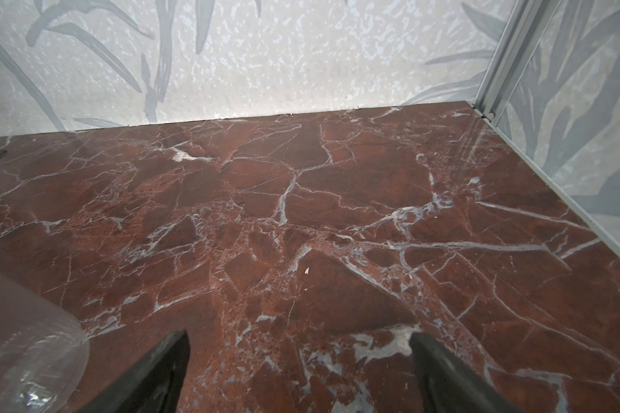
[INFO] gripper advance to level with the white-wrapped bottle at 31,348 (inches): 2.0
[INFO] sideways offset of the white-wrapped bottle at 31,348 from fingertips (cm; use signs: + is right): -20.7
